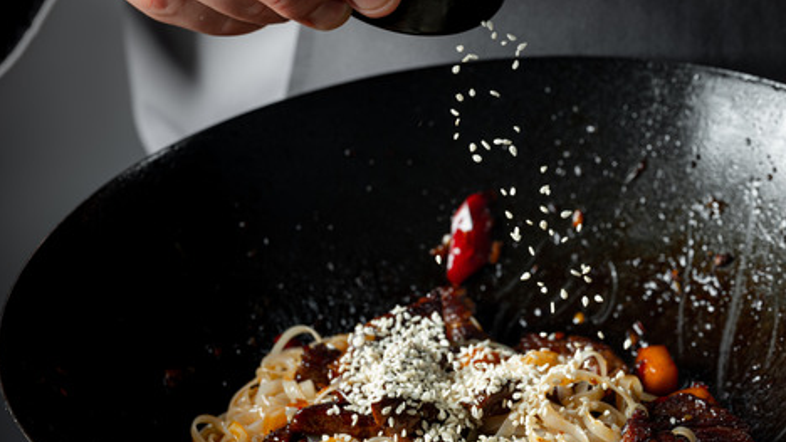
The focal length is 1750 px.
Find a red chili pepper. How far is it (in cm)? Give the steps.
Position in the image: (469, 239)
Endpoints: (457, 284), (481, 194)
Size in the image = sqrt((481 - 457)**2 + (284 - 194)**2) = 93 px
Physical size ~ 3.4 cm
Distance from the camera = focal length * physical size / size in the image = 1750 * 3.4 / 93 = 64.0 cm
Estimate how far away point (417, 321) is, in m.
0.619
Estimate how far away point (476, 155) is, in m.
0.646
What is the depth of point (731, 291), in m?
0.619
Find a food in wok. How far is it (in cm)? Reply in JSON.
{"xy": [452, 437], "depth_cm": 58.1}
